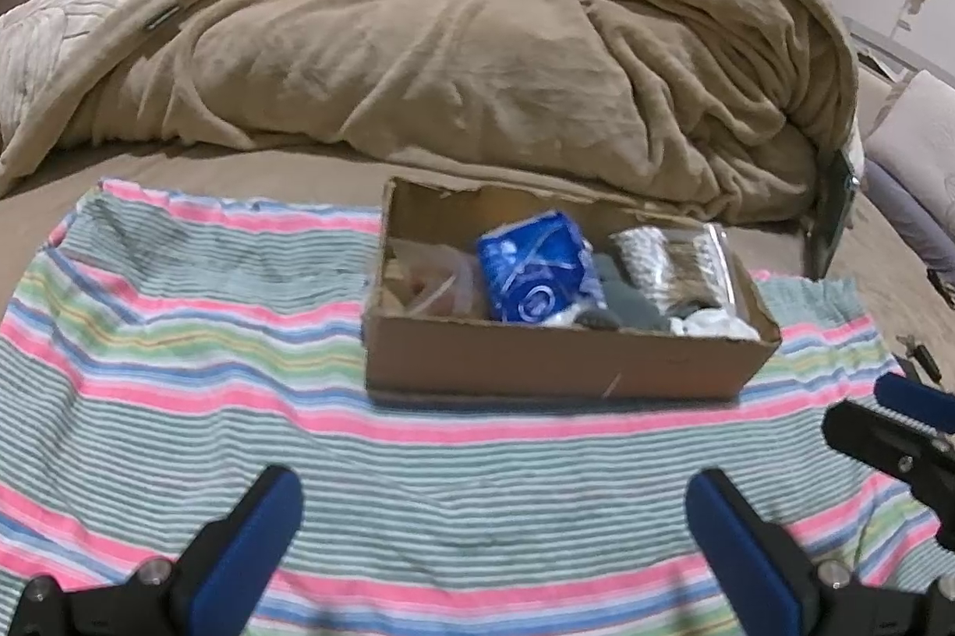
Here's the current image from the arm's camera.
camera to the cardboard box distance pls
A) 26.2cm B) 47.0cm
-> A
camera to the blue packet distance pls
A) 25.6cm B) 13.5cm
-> A
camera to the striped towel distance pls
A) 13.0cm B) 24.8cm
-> B
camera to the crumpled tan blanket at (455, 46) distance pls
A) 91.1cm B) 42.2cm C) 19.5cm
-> B
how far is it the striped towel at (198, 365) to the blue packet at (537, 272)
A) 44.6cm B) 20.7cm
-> B
